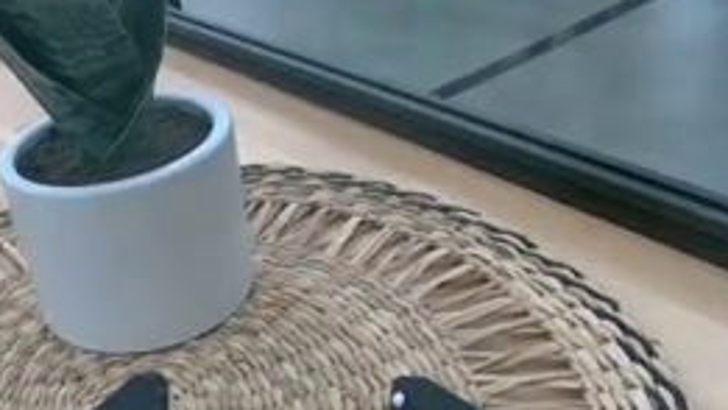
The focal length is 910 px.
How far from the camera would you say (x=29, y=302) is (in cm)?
39.0

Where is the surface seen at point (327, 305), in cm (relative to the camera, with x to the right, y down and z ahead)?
(-1.6, 4.2, 37.6)

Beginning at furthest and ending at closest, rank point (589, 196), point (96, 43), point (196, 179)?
point (589, 196)
point (196, 179)
point (96, 43)

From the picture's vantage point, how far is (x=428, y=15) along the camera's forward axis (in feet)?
9.20

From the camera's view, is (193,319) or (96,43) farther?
(193,319)

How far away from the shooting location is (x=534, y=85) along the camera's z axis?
7.597ft

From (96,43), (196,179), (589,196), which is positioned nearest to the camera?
(96,43)

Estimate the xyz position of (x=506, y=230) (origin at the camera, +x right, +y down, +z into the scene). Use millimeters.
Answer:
(60, 12, 412)

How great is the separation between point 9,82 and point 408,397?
2.020 ft

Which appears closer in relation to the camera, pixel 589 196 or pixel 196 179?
pixel 196 179

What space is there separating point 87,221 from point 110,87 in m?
0.05

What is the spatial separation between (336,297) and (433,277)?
4.2cm

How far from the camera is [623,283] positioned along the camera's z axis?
385mm

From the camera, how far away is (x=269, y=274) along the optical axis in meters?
0.40

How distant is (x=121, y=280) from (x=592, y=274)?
19.2cm

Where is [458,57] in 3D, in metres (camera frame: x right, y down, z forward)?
(0.234, -0.386, 2.509)

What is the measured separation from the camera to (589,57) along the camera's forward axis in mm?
2440

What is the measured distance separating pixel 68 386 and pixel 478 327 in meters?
0.16

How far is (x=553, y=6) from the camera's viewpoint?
2.77m

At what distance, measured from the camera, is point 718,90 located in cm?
222.7

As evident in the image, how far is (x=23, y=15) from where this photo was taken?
0.936ft

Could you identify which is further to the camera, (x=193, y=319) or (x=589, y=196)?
(x=589, y=196)
